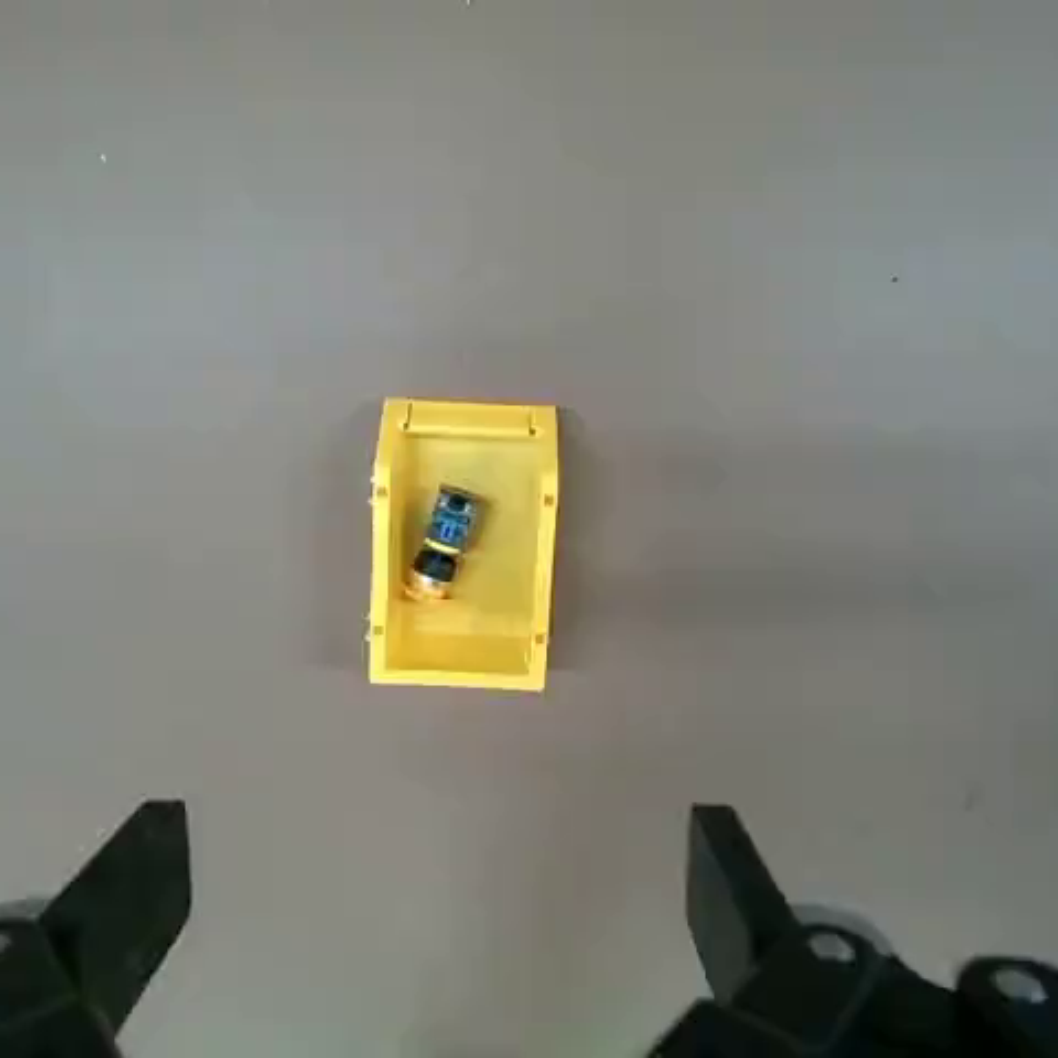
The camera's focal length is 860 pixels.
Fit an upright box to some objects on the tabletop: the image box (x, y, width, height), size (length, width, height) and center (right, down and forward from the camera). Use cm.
- yellow plastic bin: [368, 399, 192, 291], [17.7, 11.3, 7.4], [-4.3, 0.7, 56.7] cm

